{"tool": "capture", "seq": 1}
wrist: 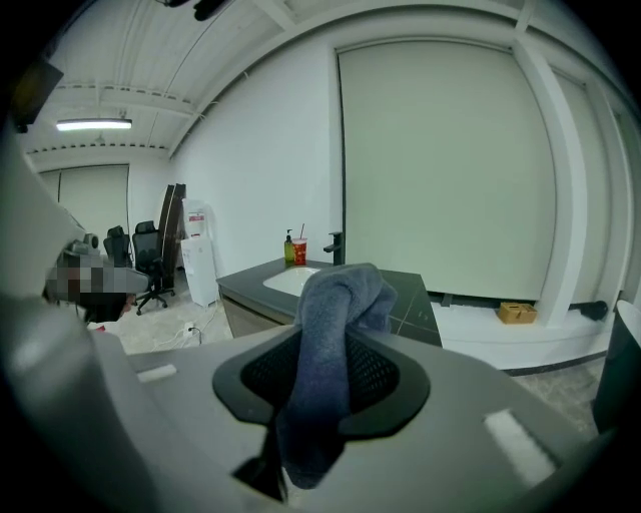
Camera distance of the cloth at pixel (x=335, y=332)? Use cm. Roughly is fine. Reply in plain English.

Maybe 9 cm.

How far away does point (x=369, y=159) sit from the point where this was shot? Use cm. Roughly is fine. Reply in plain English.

Somewhere near 84 cm.

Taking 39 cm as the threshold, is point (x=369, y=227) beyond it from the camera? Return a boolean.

true

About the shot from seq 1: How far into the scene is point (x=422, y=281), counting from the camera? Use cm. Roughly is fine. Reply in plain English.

Roughly 55 cm from the viewpoint.

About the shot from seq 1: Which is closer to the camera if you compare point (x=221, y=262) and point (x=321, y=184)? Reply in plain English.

Point (x=321, y=184), I think.

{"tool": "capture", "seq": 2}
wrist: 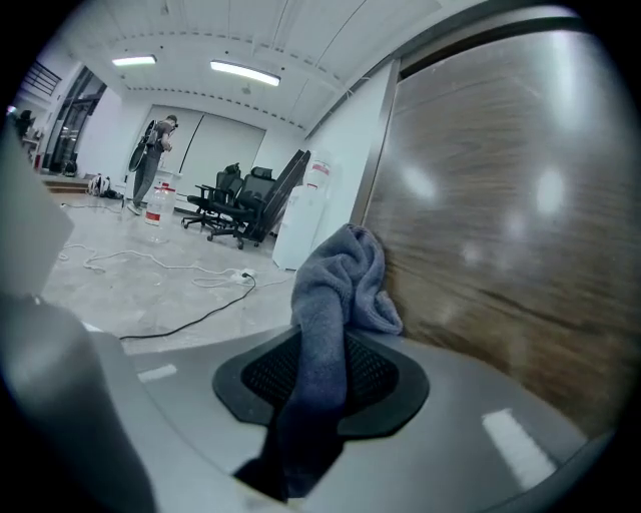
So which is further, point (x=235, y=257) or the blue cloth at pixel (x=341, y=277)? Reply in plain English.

Probably point (x=235, y=257).

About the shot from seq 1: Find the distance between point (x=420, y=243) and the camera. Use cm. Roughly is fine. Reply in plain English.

Roughly 81 cm from the viewpoint.

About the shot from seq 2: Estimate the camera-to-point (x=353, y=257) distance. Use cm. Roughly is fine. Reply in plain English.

It's 11 cm away.

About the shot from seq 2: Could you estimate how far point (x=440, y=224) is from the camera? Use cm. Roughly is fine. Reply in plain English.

It's roughly 6 cm from the lens.

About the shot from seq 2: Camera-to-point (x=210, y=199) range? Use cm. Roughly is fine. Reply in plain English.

About 159 cm.

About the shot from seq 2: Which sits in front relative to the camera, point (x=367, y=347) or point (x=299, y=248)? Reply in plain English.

Point (x=367, y=347) is closer to the camera.

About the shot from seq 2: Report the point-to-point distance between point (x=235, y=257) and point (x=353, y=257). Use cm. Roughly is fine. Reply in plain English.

They're about 143 cm apart.

